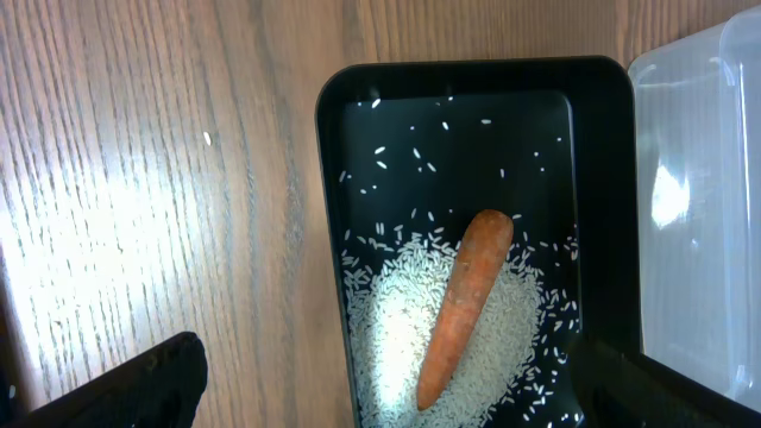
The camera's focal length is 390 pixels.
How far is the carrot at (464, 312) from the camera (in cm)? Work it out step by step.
Actual span ≈ 2.1 cm
Edges: (443, 305), (477, 317)
Apparent span = √((477 - 443)² + (317 - 305)²) = 36 px
Depth = focal length · actual span / apparent span = 390 · 2.1 / 36 = 22.8 cm
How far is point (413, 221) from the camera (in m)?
0.237
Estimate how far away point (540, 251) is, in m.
0.263
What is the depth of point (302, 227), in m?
0.225
